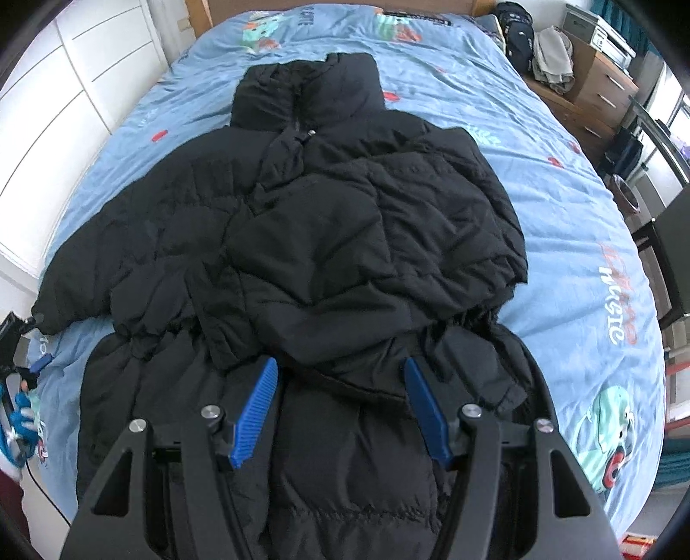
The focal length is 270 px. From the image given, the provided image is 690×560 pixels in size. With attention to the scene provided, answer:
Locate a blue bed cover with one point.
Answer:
(573, 224)

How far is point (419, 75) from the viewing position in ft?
1.59

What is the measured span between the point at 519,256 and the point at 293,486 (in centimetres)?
27.8

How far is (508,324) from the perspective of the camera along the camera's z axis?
0.25 meters

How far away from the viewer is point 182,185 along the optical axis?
30.8cm

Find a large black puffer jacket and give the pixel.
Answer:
(327, 241)

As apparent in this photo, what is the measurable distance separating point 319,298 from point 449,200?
14.8 cm

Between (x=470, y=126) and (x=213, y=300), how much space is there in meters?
0.53

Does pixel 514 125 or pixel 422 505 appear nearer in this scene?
pixel 422 505

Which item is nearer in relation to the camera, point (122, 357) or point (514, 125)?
point (122, 357)

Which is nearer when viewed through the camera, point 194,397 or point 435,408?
point 435,408

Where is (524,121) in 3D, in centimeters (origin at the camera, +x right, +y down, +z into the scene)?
(44.9, -41.5, 43.4)

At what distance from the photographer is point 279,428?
0.18 meters

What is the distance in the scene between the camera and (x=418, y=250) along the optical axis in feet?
0.66

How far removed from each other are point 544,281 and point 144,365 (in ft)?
1.58

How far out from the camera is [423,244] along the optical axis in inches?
8.08

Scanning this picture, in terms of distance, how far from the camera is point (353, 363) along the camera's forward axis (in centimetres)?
18.4

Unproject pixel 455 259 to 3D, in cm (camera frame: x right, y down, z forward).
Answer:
(9.3, -2.5, 20.1)

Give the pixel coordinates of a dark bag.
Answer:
(517, 34)

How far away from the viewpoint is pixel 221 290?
8.93 inches
